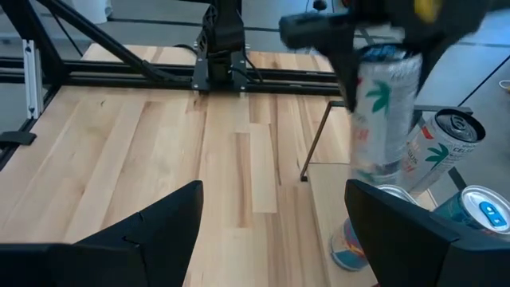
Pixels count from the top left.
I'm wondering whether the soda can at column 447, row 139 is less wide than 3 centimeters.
No.
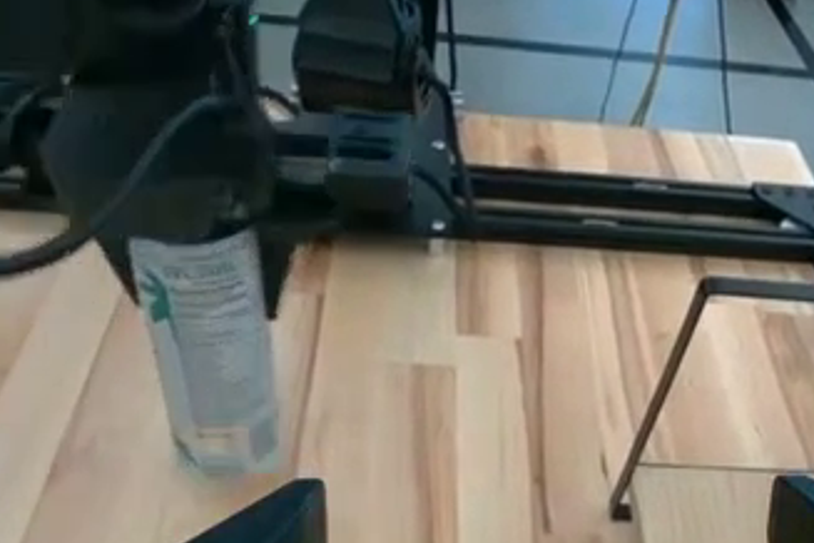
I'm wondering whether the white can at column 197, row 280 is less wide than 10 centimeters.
Yes.
